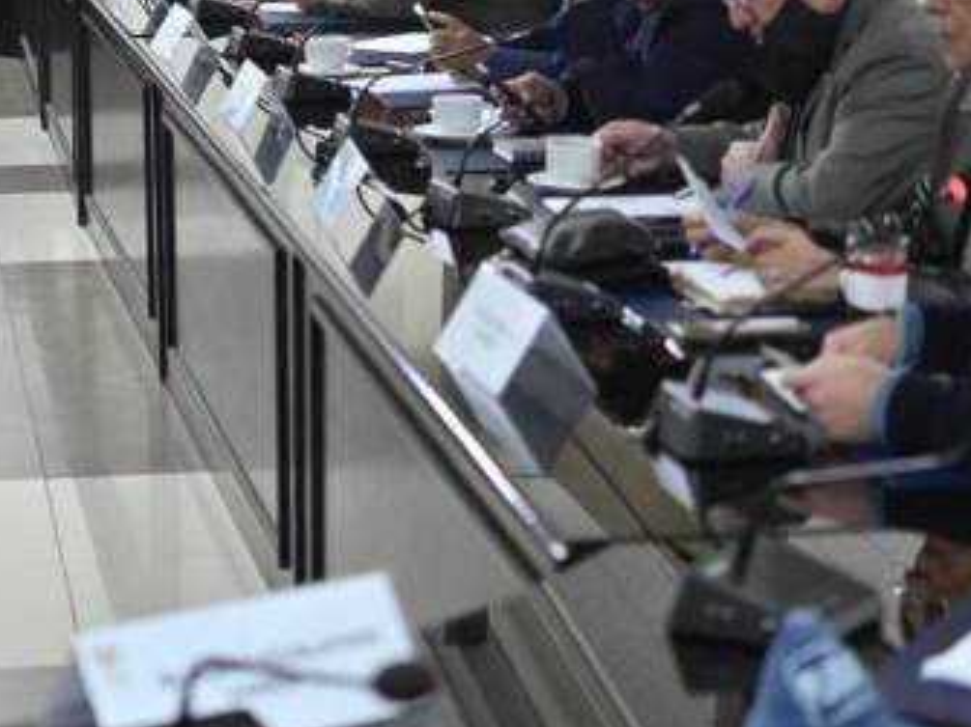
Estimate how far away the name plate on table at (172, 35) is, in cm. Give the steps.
Edge pixels: (192, 13), (160, 64)
Real size ≈ 11.6 cm
Apparent size = √((192 - 160)² + (64 - 13)²) = 60 px
Focal length ≈ 2790 px
Distance = focal length × real size / apparent size = 2790 × 11.6 / 60 = 539.4 cm
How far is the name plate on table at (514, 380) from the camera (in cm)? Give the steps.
Edge pixels: (455, 305), (573, 434)
Real size ≈ 15.9 cm
Apparent size = √((573 - 455)² + (434 - 305)²) = 175 px
Distance = focal length × real size / apparent size = 2790 × 15.9 / 175 = 253.5 cm
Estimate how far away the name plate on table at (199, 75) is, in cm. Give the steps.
Edge pixels: (218, 51), (184, 92)
Real size ≈ 9.8 cm
Apparent size = √((218 - 184)² + (92 - 51)²) = 53 px
Distance = focal length × real size / apparent size = 2790 × 9.8 / 53 = 515.9 cm
